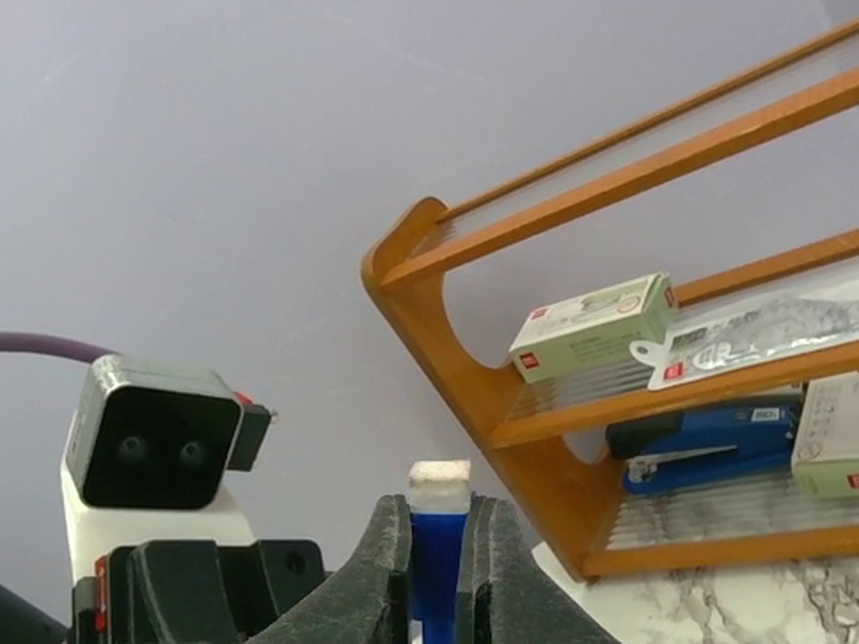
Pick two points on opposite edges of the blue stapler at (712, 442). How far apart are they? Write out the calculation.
True size ≈ 14.3 cm
Edges: (625, 460), (798, 426)
Size in pixels = √((798 − 625)² + (460 − 426)²) = 176 px
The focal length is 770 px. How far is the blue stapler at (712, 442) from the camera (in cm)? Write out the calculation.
Distance from the camera = focal length × true size / size in pixels = 770 × 14.3 / 176 = 62.6 cm
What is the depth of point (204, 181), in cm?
55.7
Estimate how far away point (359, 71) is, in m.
0.568
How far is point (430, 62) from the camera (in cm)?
58.2
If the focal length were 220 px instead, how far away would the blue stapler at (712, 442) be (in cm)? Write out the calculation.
Distance from the camera = focal length × true size / size in pixels = 220 × 14.3 / 176 = 17.9 cm
